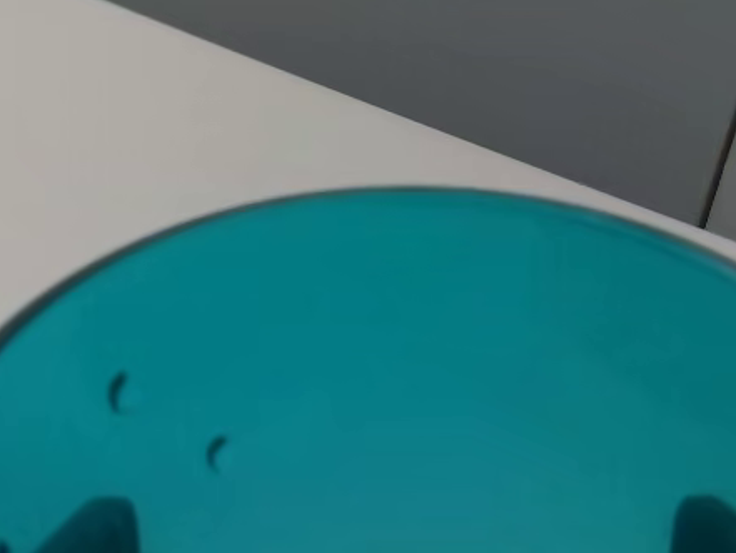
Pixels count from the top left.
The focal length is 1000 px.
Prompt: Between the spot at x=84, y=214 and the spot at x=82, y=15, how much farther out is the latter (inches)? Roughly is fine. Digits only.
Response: 3

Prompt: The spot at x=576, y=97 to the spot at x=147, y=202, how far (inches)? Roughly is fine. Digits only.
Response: 10

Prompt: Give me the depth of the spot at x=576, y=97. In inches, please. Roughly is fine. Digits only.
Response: 19

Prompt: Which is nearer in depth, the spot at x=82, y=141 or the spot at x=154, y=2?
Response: spot at x=82, y=141

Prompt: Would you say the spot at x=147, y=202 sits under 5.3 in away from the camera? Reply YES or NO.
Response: NO

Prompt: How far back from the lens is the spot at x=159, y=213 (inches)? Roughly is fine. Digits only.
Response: 12

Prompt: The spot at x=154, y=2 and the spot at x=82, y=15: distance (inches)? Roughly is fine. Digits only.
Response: 8

